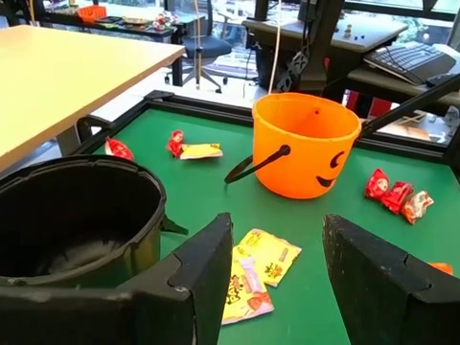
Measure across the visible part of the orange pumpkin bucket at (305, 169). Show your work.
True size: about 15.0 cm
Opposite edges: (253, 131), (342, 166)
Size in pixels = sqrt((342 - 253)^2 + (166 - 131)^2) = 96 px
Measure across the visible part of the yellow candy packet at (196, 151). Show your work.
True size: about 7.6 cm
Opposite edges: (182, 151), (221, 151)
Size in pixels = 221 - 182 = 39 px
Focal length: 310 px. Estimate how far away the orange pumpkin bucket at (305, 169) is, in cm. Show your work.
Distance from the camera = focal length * true size / size in pixels = 310 * 15.0 / 96 = 48.4 cm
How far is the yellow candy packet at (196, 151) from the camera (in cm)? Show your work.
Distance from the camera = focal length * true size / size in pixels = 310 * 7.6 / 39 = 60.4 cm
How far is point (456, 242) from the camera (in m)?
0.481
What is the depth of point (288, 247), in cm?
43.9
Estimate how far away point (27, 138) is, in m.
0.580
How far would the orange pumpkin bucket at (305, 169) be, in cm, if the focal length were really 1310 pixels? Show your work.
Distance from the camera = focal length * true size / size in pixels = 1310 * 15.0 / 96 = 204.7 cm
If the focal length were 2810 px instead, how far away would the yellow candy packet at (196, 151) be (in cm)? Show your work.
Distance from the camera = focal length * true size / size in pixels = 2810 * 7.6 / 39 = 547.6 cm
